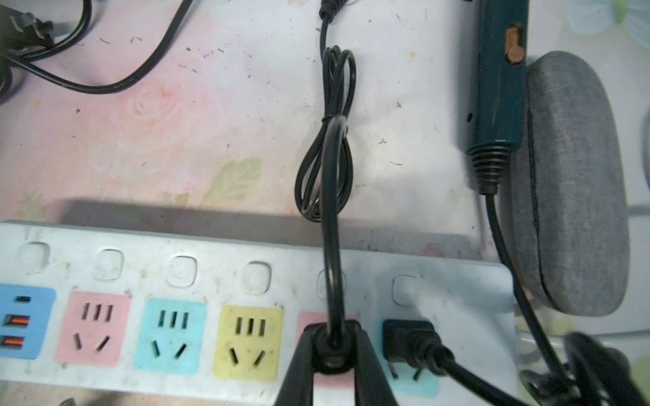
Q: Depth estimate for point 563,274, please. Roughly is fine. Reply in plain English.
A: It's 5 inches away.
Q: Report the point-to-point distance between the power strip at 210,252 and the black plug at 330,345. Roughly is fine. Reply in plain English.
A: About 3 inches apart.
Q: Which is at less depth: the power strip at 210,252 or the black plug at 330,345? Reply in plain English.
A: The black plug sits closer.
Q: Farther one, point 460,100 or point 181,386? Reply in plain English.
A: Looks like point 460,100.
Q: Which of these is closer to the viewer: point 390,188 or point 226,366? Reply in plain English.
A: Point 226,366 is closer to the camera.
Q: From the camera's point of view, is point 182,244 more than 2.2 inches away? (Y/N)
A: Y
